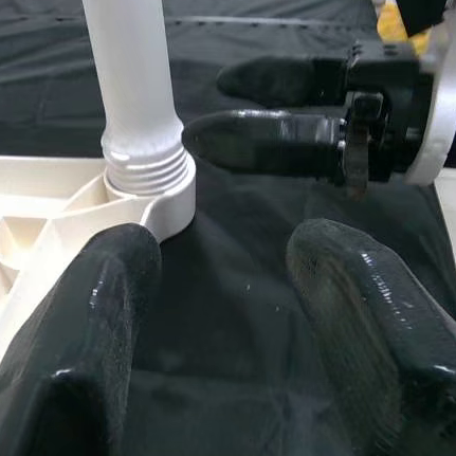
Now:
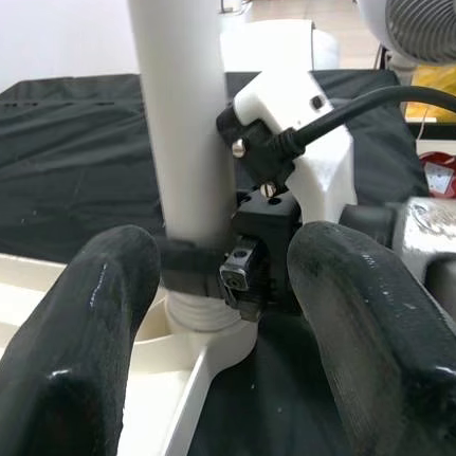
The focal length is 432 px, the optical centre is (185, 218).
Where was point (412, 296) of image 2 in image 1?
on the gripper
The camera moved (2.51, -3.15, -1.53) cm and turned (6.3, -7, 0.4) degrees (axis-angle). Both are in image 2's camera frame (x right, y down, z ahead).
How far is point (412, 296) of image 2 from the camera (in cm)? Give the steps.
Same point in image 1: it moves with the camera, so can't triangulate
Depth by eye ≈ 6.4 cm
